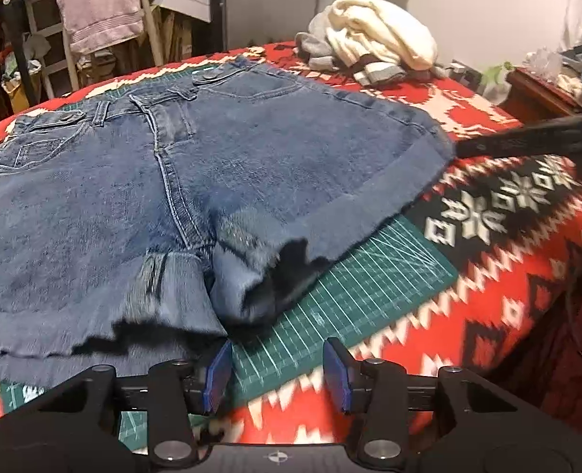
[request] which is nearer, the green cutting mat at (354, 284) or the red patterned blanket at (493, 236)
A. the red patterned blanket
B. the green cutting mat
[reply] B. the green cutting mat
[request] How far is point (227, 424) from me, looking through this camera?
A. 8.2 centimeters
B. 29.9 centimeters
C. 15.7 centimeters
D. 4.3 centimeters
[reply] C. 15.7 centimeters
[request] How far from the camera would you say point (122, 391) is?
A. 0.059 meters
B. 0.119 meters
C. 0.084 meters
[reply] C. 0.084 meters
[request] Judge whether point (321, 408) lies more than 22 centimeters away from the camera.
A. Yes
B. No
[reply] B. No
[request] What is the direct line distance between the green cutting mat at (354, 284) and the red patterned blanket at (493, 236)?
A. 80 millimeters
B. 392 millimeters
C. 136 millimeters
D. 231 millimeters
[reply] C. 136 millimeters
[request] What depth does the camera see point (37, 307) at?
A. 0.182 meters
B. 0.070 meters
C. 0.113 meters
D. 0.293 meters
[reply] A. 0.182 meters
